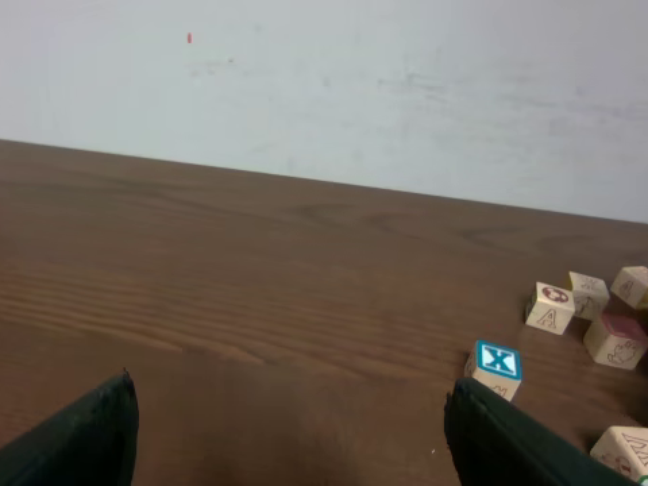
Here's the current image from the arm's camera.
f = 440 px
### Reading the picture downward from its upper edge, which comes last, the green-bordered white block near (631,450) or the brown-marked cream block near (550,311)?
The green-bordered white block.

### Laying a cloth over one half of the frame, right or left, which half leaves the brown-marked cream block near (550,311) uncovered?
Left.

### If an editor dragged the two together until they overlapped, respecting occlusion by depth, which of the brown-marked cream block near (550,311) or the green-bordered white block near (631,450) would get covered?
The brown-marked cream block.

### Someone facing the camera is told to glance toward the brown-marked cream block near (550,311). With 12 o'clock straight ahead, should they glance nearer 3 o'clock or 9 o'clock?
9 o'clock.

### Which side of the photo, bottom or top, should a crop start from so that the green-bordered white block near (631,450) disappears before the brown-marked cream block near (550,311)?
Bottom.

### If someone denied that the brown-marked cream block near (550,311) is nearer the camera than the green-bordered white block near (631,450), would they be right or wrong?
Right.

